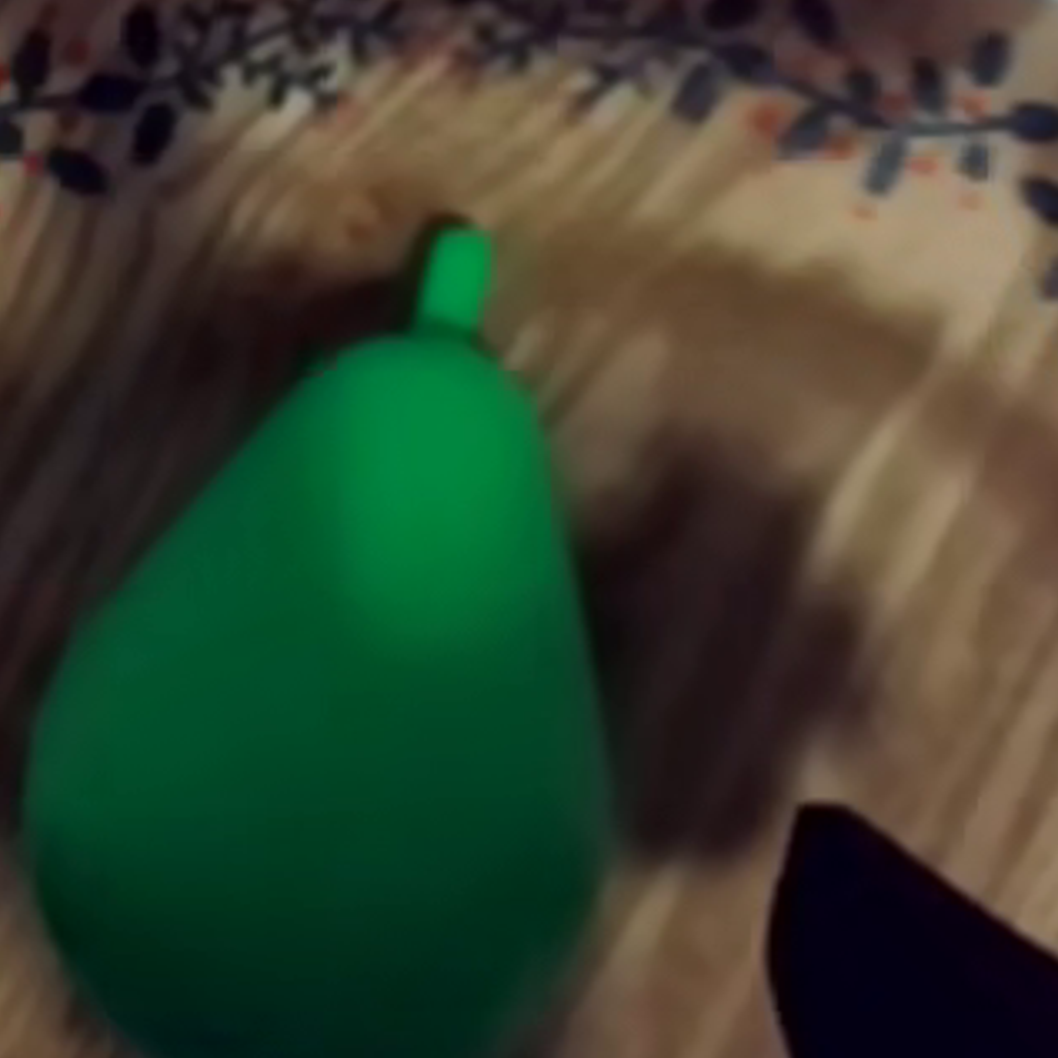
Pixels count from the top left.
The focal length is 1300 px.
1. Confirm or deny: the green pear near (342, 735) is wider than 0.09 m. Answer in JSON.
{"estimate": false}
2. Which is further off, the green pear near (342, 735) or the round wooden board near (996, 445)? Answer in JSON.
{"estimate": "round wooden board"}
